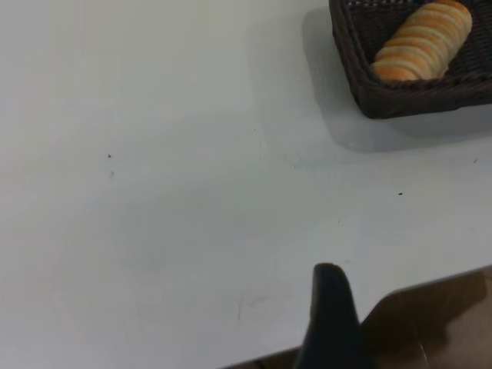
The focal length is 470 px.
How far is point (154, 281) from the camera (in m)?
0.44
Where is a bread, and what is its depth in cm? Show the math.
Location: (425, 40)
Opposite edges: (402, 24), (448, 66)
Span in pixels = √((448 - 402)² + (66 - 24)²) = 62 px
True span ≈ 6.4 cm
Depth = focal length × true span / span in pixels = 470 × 6.4 / 62 = 48.5 cm
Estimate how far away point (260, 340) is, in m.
0.42
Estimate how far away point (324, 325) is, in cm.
9.6
